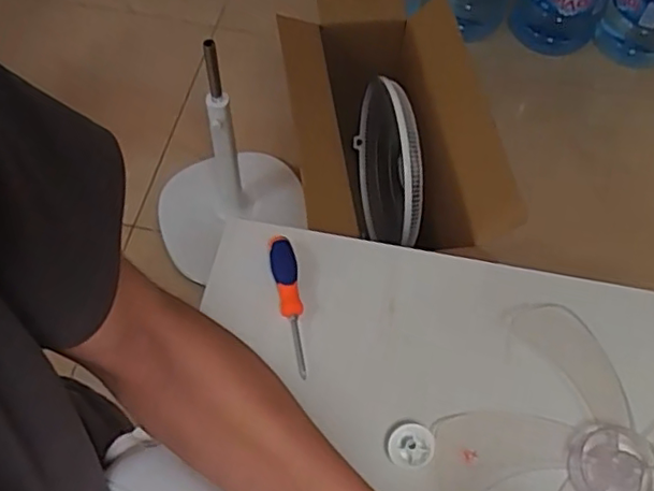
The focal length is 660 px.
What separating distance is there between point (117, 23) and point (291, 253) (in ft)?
4.908

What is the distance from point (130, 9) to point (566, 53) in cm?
136.9

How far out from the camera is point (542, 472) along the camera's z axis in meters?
0.714

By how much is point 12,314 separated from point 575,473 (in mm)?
625

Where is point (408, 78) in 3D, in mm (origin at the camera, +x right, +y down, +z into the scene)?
(178, -363, 1432)

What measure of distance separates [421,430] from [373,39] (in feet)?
3.221

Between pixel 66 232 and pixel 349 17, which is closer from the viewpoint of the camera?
pixel 66 232

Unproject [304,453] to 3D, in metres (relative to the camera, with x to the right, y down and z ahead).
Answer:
(-0.014, 0.130, 0.412)

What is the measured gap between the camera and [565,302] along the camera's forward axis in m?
0.823

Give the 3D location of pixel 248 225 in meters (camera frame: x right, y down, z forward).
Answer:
(-0.102, -0.027, 0.851)

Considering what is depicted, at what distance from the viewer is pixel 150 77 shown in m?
1.997

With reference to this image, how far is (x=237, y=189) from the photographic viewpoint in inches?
62.48

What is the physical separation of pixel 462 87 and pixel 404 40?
0.169m

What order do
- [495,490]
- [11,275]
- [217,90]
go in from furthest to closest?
1. [217,90]
2. [495,490]
3. [11,275]

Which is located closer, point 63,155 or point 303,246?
point 63,155

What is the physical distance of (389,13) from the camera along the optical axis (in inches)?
56.66

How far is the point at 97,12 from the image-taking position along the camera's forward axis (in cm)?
199.8

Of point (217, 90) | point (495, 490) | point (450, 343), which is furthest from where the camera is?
point (217, 90)

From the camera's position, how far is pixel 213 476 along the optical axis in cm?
42.7

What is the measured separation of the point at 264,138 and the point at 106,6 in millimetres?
633

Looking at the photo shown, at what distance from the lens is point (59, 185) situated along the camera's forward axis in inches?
14.10

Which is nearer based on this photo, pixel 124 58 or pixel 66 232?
pixel 66 232

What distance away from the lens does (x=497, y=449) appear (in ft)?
2.392
